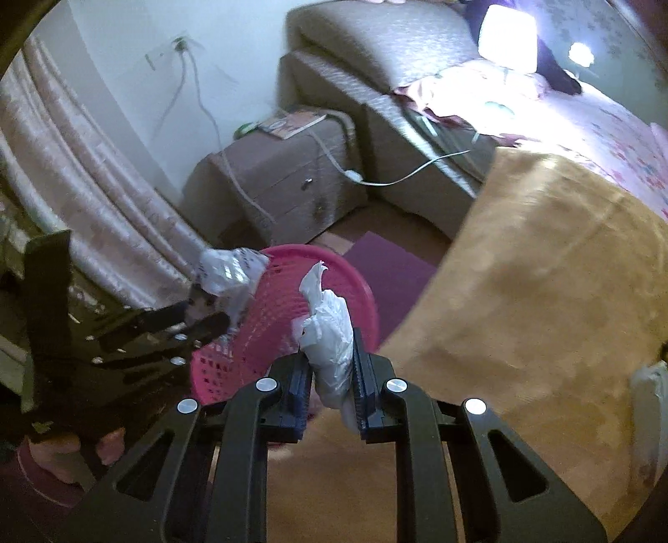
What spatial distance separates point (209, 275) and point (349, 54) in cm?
92.2

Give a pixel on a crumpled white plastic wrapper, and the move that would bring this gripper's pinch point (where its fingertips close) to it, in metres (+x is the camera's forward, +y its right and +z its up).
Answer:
[330, 329], offset (-0.031, -0.002, 0.015)

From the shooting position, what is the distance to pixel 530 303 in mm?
130

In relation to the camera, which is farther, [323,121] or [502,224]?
[323,121]

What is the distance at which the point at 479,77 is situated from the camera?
0.64 m

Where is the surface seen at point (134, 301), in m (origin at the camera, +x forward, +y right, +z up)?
(0.456, -0.450, -0.062)

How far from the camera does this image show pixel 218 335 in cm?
17.3

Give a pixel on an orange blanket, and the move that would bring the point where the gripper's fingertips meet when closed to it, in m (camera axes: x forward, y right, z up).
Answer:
(543, 293), offset (0.001, 0.142, 0.024)

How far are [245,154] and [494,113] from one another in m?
0.80

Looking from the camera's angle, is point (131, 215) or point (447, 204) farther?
point (447, 204)

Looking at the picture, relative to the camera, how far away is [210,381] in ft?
0.79

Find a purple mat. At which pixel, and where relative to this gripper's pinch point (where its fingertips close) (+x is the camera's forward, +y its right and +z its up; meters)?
(391, 268), offset (0.324, 0.105, 0.048)

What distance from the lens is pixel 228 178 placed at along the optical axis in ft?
2.27

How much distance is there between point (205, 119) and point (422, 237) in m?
0.96

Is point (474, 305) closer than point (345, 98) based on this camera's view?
Yes

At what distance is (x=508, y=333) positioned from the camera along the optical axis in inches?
4.98

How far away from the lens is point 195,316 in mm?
191

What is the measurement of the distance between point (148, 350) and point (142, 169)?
33.95 inches

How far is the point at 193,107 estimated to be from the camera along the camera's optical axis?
706 millimetres

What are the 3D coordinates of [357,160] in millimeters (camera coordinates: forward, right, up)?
(876, 92, 418)
